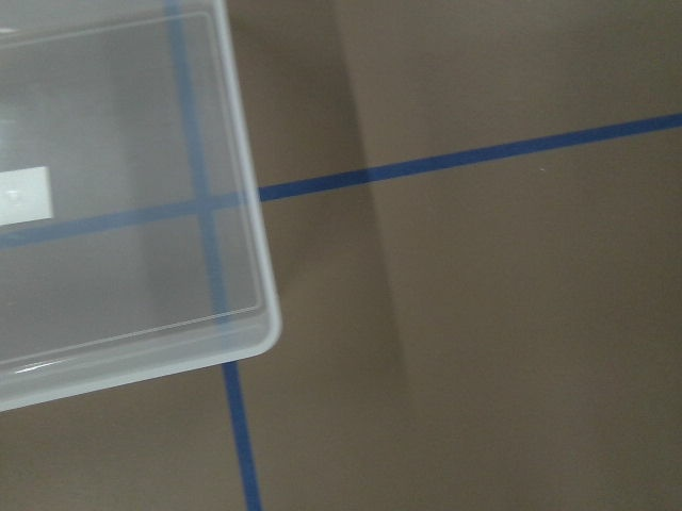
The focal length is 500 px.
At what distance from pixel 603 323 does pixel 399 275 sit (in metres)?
0.155

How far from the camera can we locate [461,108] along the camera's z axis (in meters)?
0.356

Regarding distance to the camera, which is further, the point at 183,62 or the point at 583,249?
the point at 583,249

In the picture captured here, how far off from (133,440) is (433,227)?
24.9 centimetres

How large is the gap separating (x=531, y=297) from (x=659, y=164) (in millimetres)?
141

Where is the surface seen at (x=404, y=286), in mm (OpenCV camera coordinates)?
(44, 20, 348)

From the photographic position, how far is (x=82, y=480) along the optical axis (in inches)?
12.78

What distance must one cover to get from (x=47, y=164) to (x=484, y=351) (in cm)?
32.4

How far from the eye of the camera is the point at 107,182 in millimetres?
332

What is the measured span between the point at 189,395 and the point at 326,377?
3.66 inches

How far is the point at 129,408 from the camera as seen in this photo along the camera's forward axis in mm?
329

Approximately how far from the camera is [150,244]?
0.333m

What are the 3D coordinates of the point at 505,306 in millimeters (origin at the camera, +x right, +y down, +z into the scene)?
(117, 34, 354)

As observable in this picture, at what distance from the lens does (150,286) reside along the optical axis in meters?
0.332

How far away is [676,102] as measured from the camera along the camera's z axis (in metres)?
0.371

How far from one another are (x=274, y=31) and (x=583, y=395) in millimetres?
340

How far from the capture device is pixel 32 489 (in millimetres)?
322

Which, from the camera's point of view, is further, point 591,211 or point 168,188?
point 591,211

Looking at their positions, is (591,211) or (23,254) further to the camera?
(591,211)

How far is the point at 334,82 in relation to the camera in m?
0.348

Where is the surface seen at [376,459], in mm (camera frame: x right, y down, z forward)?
(24, 139, 343)
